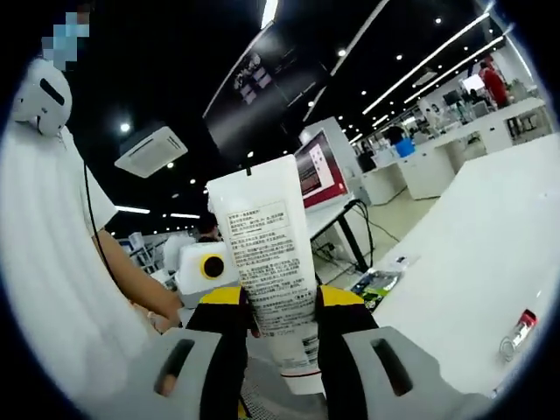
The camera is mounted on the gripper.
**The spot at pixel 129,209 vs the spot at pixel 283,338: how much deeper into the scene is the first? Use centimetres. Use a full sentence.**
The extra depth of the spot at pixel 129,209 over the spot at pixel 283,338 is 334.3 cm.

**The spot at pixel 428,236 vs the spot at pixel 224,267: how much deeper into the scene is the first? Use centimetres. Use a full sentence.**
The extra depth of the spot at pixel 428,236 over the spot at pixel 224,267 is 21.9 cm.

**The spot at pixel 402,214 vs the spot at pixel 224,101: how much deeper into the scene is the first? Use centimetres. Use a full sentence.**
The extra depth of the spot at pixel 402,214 over the spot at pixel 224,101 is 165.7 cm.

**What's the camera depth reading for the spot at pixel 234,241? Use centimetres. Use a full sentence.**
The distance between the camera and the spot at pixel 234,241 comes out to 9.4 cm.

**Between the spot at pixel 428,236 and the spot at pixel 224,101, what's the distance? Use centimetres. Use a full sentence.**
In the real scene, the spot at pixel 428,236 and the spot at pixel 224,101 are separated by 91.3 cm, point to point.

